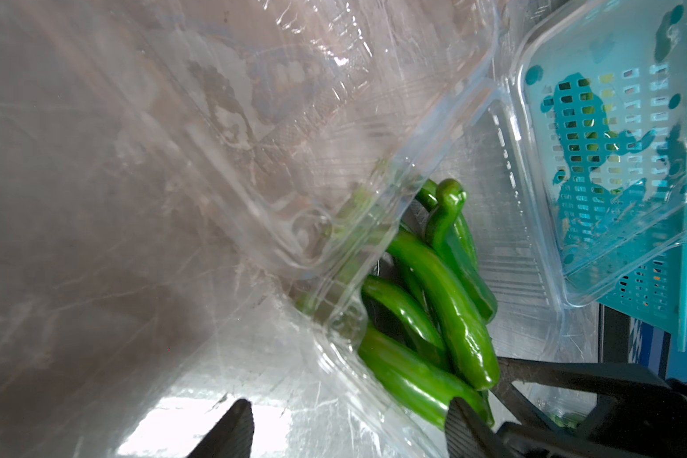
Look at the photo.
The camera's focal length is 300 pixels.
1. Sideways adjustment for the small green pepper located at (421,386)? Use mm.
28 mm to the right.
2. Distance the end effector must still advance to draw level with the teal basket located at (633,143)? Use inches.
6.7 in.
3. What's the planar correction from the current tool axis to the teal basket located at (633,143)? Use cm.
21.2 cm to the right / 5.2 cm up.
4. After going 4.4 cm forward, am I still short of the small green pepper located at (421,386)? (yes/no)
No.
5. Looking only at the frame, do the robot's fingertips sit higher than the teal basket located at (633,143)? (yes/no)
No.
